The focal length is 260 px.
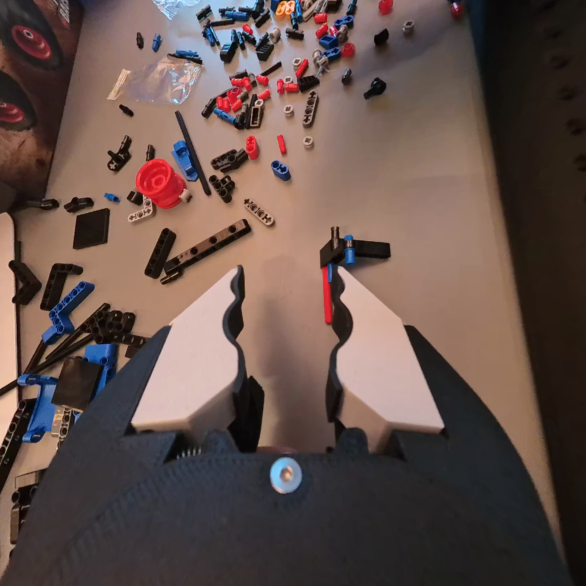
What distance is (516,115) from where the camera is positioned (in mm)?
151

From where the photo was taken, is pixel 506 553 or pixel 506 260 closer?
pixel 506 553

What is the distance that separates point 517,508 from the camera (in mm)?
48

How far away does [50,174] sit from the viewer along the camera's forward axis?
0.815 ft

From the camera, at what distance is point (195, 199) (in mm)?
204

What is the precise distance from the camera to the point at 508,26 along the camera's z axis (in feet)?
0.533

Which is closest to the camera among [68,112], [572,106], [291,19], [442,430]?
[442,430]

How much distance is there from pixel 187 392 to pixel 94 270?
20.0 cm

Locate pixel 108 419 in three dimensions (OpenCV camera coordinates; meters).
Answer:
(-0.045, 0.031, 0.061)

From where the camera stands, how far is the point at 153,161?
0.643ft

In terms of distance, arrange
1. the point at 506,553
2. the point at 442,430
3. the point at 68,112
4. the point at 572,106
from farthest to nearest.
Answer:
the point at 68,112 → the point at 572,106 → the point at 442,430 → the point at 506,553

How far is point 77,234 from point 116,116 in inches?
4.91

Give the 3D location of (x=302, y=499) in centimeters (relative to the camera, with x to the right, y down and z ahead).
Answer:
(0.2, 3.7, 4.6)

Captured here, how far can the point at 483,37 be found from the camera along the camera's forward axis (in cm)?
17.2

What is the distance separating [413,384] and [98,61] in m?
0.417

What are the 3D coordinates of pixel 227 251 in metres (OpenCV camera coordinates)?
(-0.048, -0.030, 0.187)

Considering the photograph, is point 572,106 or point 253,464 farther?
point 572,106

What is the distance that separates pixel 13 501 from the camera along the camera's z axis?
166 mm

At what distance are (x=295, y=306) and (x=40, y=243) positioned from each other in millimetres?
244

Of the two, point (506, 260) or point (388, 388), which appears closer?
point (388, 388)

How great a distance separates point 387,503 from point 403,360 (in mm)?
40

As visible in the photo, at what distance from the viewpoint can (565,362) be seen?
0.120 meters

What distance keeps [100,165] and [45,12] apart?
0.586 feet
